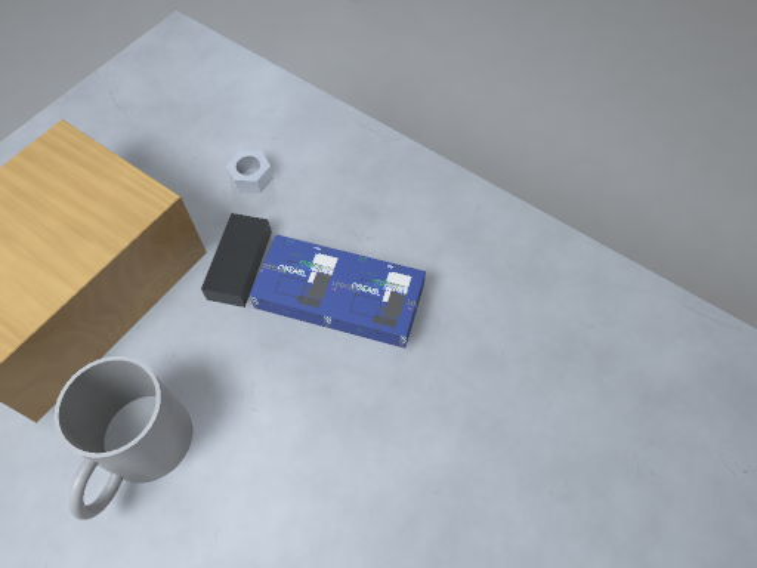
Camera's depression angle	61°
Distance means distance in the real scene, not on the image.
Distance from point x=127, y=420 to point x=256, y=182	25.1 cm
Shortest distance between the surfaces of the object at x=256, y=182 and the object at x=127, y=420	21.6 cm
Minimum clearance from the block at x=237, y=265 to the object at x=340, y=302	0.8 cm
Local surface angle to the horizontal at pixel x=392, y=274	0°
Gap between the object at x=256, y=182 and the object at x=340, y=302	7.0 cm
